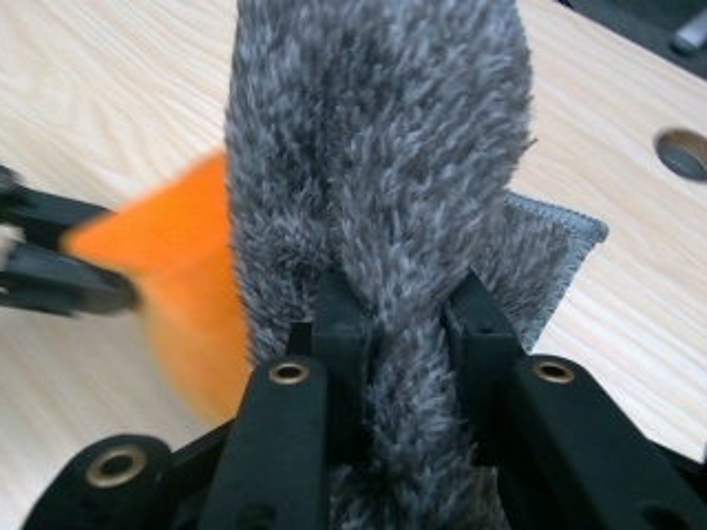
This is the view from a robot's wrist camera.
1. How much extra depth does the point at <582, 71> have over the point at <347, 279>?
Just about 27.8 cm.
2. What's the camera's distance to the point at <440, 497>?
Somewhere near 7.9 cm.
3. For the point at <648, 160> and the point at <520, 138>, which is farther from the camera?
The point at <648, 160>, it's more distant.
4. What's the z-distance of the point at <40, 151> from the camera?
I'd say 29.4 cm.
